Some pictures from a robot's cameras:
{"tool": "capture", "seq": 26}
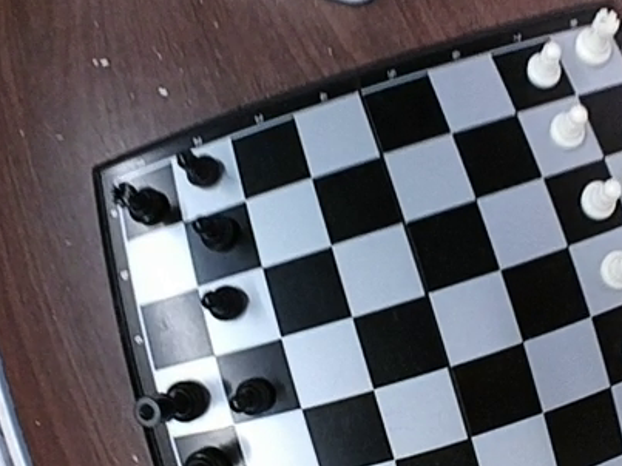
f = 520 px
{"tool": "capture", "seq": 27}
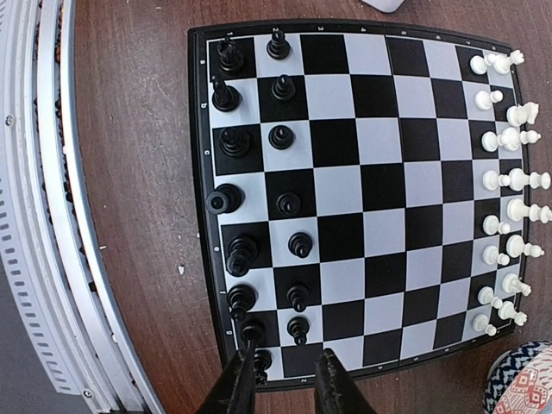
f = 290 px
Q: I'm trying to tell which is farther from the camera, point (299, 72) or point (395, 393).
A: Point (395, 393).
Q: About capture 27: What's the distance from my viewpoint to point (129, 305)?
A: 20.8cm.
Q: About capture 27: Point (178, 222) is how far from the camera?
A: 20.3cm.
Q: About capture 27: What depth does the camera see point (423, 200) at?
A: 19.2cm.
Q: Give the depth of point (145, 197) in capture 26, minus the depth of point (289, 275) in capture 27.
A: 4.1cm.
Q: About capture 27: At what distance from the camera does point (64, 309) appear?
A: 20.4cm.
